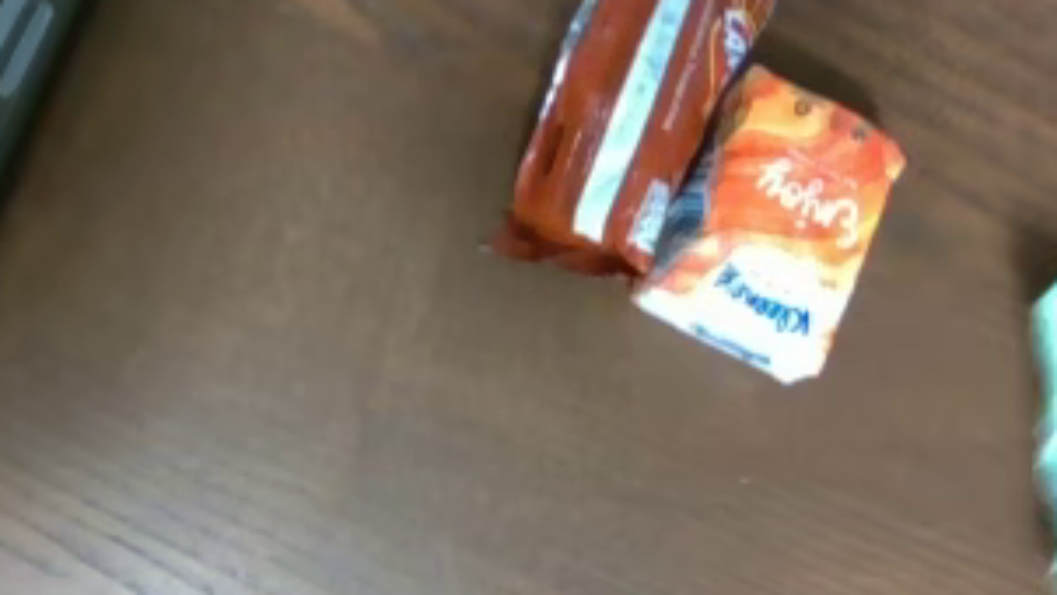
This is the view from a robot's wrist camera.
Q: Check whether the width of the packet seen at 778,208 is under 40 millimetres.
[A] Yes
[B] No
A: [B]
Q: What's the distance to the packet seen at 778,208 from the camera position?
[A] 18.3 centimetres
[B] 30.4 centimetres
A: [B]
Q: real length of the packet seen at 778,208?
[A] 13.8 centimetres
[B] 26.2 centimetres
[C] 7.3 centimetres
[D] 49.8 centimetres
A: [C]
